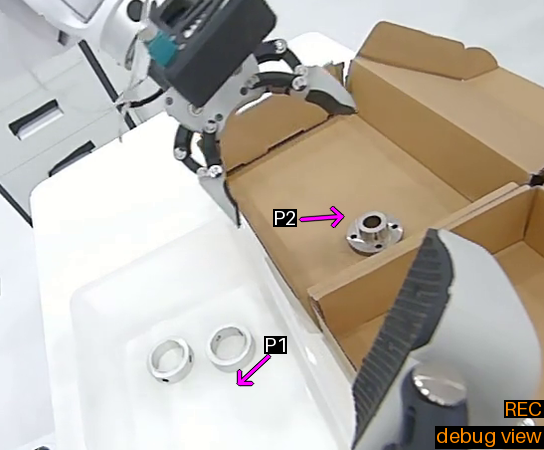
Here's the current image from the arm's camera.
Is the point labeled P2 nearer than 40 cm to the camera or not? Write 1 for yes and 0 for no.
0
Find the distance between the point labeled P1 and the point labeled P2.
22.2 cm
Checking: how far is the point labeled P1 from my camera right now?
45.7 cm
